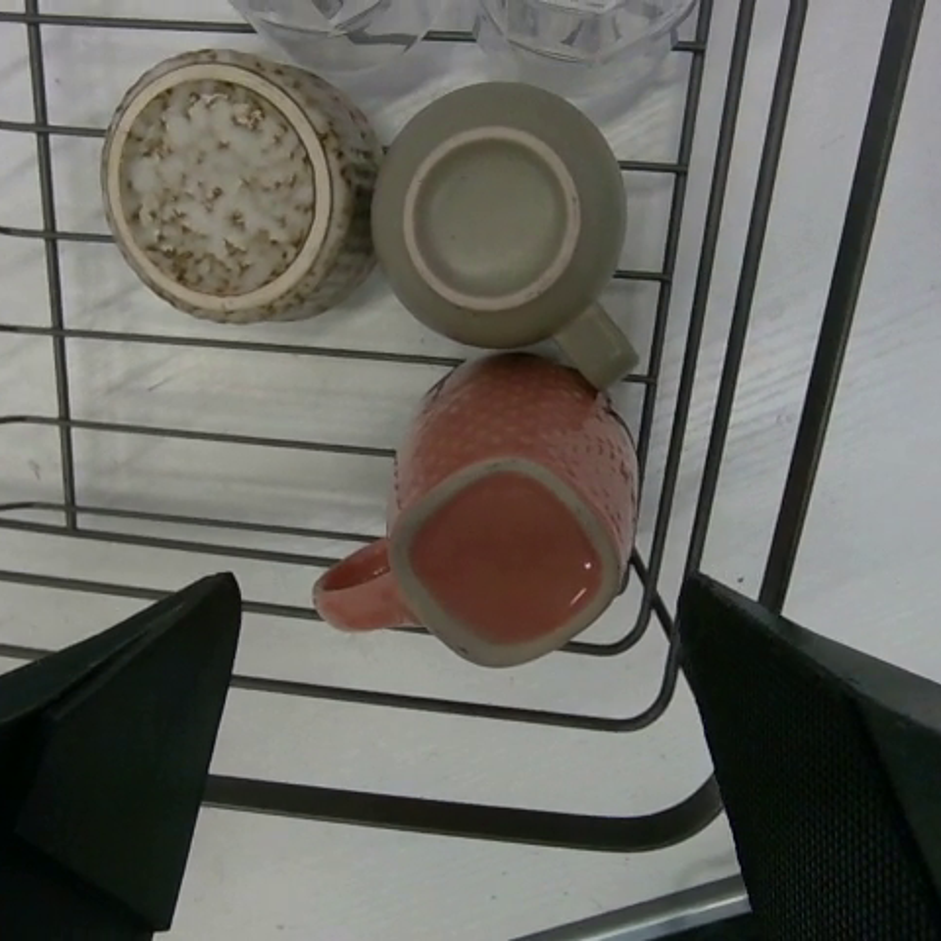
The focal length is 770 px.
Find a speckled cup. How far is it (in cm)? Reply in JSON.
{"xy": [251, 226], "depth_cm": 19.3}
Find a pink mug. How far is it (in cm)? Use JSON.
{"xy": [504, 553], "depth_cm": 15.6}
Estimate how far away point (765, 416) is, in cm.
25.2
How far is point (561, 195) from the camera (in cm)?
16.8
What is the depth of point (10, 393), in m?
0.280
